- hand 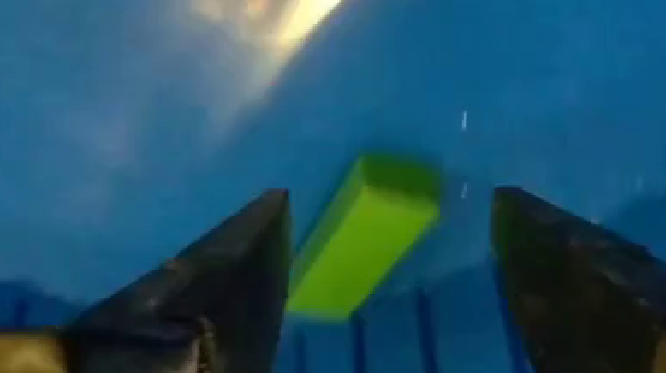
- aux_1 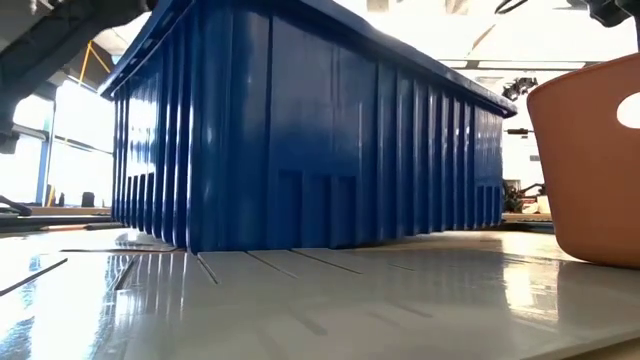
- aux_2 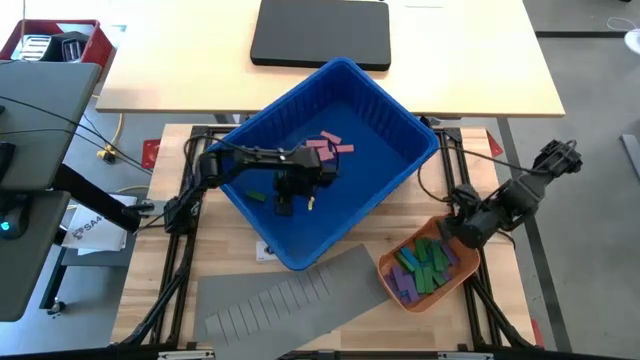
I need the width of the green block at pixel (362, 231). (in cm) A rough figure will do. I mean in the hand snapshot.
3 cm
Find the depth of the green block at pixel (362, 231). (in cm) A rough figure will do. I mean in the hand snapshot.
17 cm
